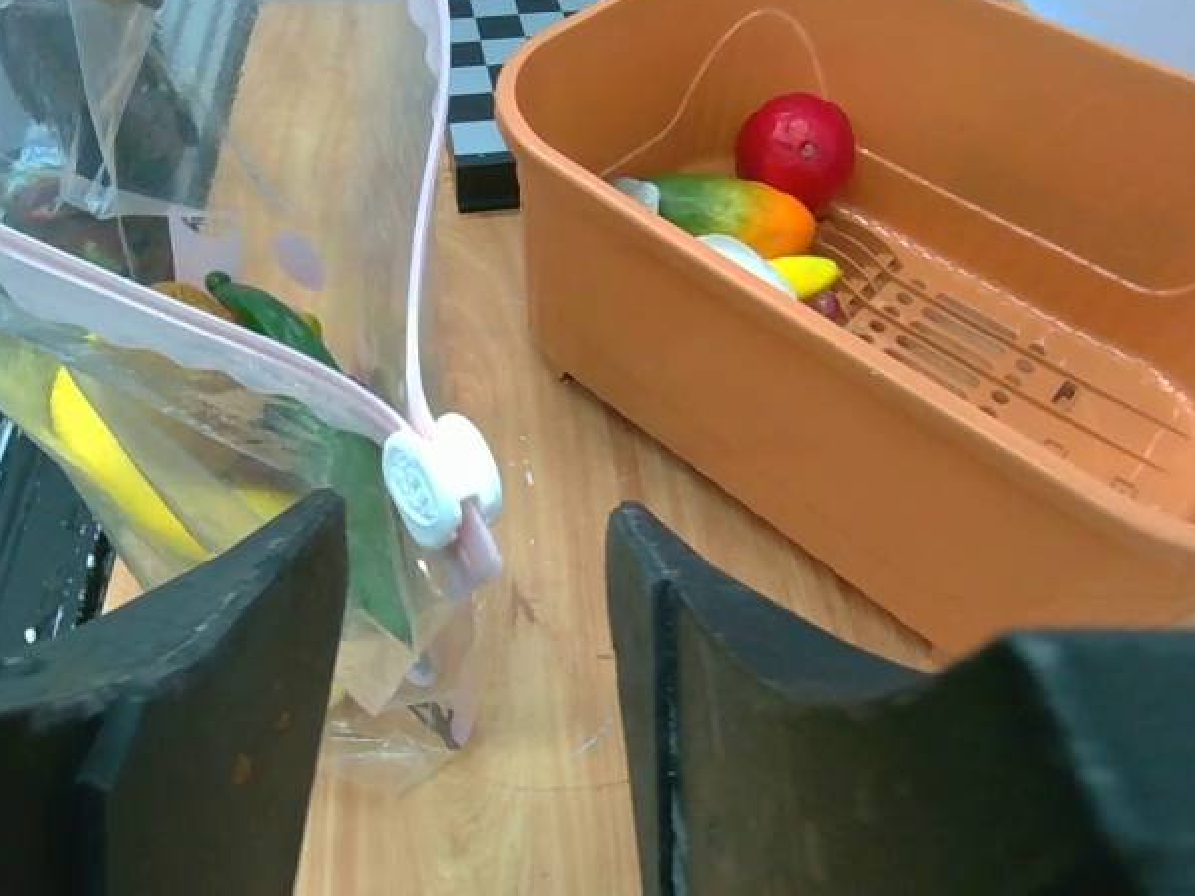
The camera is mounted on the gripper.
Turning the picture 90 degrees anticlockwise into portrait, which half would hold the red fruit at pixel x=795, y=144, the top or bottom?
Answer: Top
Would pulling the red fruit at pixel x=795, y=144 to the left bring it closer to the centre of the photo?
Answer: Yes
